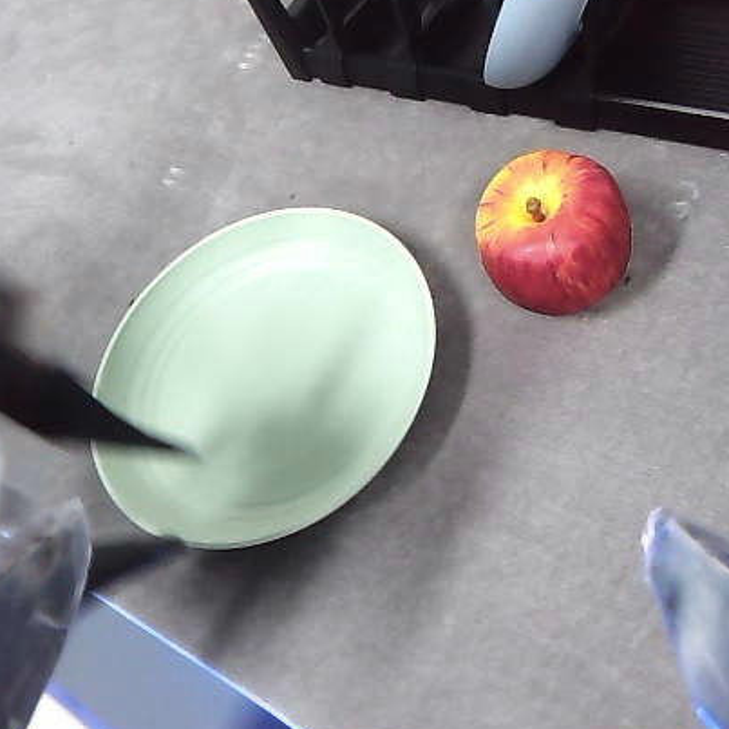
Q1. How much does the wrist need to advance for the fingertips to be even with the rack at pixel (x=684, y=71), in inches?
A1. 13.8 in ahead.

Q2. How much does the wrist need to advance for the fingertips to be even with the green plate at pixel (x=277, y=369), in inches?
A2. 12.1 in ahead.

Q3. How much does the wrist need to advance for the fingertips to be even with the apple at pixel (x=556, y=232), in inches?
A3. 9.2 in ahead.

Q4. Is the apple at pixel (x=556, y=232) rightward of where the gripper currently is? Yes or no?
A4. Yes.

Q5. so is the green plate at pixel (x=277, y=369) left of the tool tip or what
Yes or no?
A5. Yes.

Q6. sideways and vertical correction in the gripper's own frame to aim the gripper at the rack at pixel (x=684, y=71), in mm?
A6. Move the gripper 167 mm right and 65 mm up.

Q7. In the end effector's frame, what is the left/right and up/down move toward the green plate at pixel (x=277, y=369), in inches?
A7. You'd move 2.0 in left and 3.5 in down.

